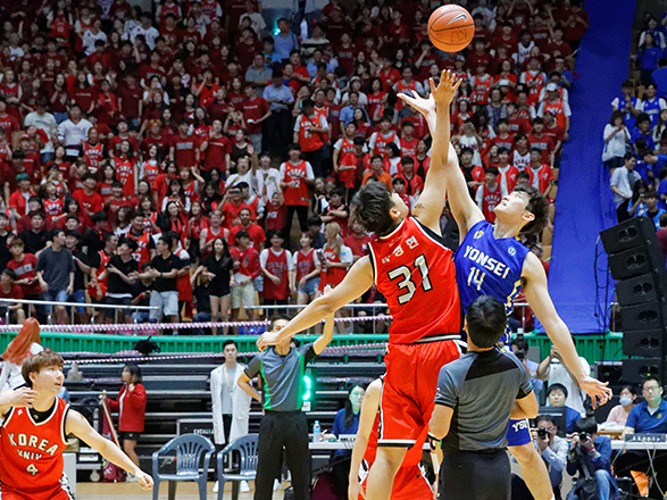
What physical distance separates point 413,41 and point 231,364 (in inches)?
577

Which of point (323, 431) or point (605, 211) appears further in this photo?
point (605, 211)

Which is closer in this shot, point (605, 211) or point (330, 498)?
point (330, 498)

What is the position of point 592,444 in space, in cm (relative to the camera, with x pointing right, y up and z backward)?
(274, -206, -1735)

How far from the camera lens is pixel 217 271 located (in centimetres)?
2553

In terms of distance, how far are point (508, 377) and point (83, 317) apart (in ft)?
58.7

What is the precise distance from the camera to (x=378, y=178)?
26.8 m

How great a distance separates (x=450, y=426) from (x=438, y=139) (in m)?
1.86

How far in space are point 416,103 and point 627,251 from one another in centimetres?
988

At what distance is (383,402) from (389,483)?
51cm

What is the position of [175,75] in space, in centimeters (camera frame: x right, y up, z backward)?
(-296, 329, -3169)

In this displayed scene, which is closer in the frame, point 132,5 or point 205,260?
point 205,260

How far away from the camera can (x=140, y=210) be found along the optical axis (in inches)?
1051

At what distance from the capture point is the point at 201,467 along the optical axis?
719 inches

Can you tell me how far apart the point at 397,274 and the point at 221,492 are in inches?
357

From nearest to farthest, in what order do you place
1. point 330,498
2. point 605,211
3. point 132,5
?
point 330,498 → point 605,211 → point 132,5

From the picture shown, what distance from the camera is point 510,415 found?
27.5 feet

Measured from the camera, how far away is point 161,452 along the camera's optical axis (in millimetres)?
18390

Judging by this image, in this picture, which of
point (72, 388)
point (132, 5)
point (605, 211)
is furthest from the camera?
point (132, 5)

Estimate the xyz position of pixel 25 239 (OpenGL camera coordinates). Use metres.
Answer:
(-4.71, 0.16, -25.91)

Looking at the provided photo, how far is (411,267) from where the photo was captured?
9.68m

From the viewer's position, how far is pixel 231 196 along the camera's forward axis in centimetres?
2683

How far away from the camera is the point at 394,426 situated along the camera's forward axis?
388 inches
